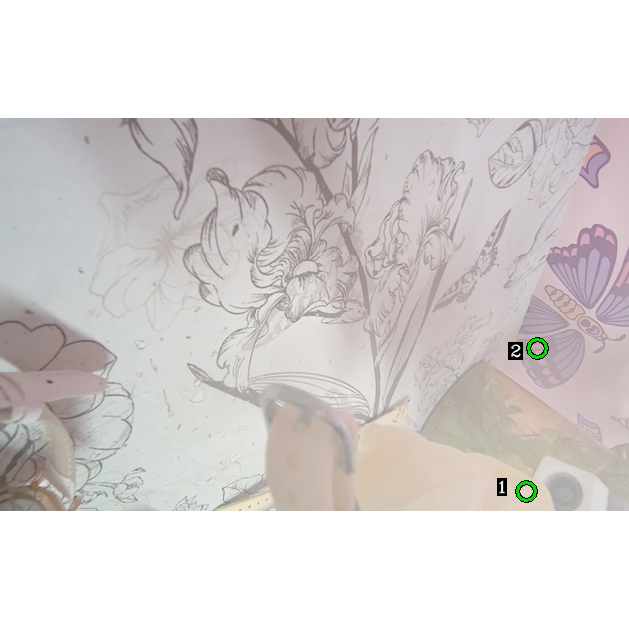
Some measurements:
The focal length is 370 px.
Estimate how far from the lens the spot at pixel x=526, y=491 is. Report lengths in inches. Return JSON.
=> {"answer_in": 6.9}
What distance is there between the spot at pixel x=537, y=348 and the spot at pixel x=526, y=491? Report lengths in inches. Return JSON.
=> {"answer_in": 20.1}
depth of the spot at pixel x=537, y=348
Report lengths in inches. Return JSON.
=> {"answer_in": 24.0}
